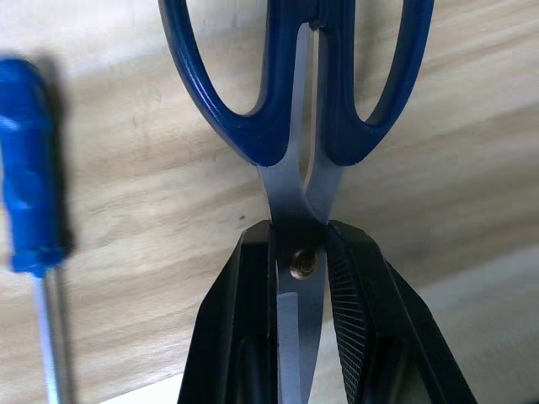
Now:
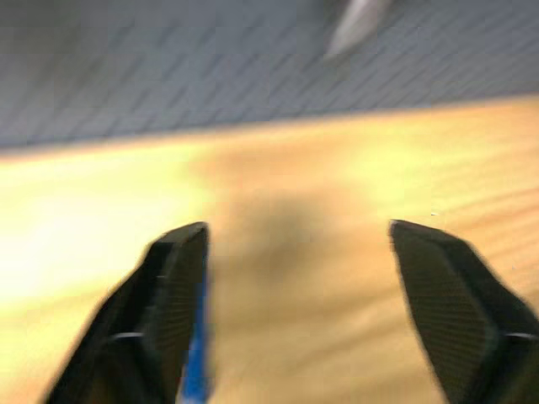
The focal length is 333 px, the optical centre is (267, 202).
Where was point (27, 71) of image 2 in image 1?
out of view
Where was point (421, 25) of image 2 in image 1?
out of view
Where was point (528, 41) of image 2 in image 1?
out of view
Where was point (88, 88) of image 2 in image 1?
out of view
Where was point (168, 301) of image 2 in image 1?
on the gripper
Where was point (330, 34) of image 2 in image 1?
out of view
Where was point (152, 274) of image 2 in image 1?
on the gripper
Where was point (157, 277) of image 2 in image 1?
on the gripper
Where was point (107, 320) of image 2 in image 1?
on the gripper
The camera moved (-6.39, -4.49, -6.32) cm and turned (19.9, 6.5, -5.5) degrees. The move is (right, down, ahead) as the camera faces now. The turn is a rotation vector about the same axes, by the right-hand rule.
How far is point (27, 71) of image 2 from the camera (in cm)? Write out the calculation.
Match in image 1: out of view, so can't triangulate
Depth: about 18.6 cm
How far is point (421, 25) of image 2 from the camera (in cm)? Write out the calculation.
Match in image 1: out of view, so can't triangulate
Depth: about 23.1 cm
